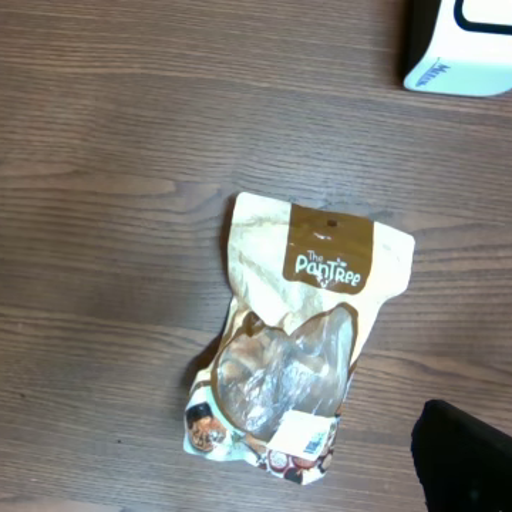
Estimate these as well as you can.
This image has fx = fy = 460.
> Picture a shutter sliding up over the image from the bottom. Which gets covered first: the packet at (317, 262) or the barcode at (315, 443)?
The barcode.
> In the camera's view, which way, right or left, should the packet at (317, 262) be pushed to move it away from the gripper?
Right.
